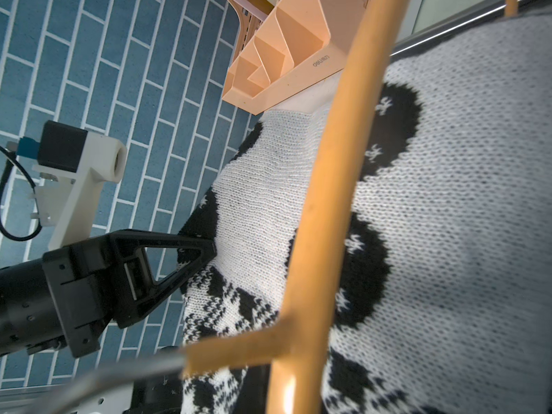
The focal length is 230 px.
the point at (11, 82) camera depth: 40.0 cm
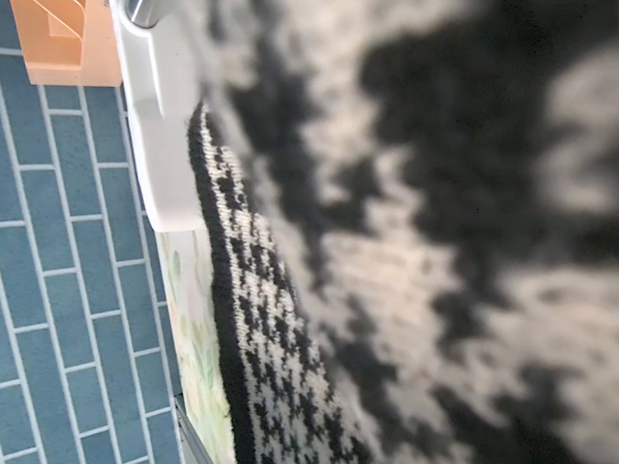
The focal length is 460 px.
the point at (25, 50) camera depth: 57.5 cm
